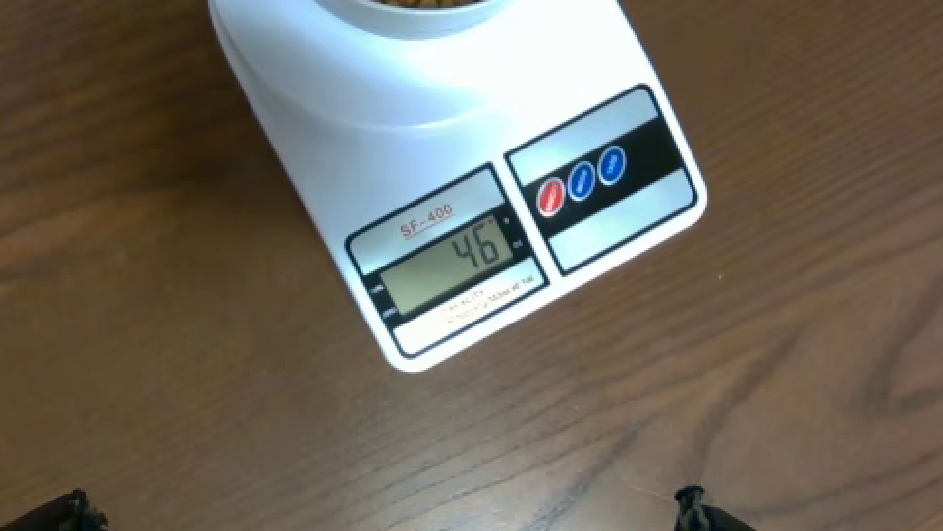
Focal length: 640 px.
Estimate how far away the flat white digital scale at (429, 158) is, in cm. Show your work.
Real size ≈ 15.1 cm
Edges: (291, 179), (619, 4)
Size in the image = √((619 - 291)² + (179 - 4)²) = 372 px
Distance from the camera = focal length × real size / size in the image = 640 × 15.1 / 372 = 26.0 cm
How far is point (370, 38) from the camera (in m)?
0.233
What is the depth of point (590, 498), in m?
0.274
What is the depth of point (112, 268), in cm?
26.8
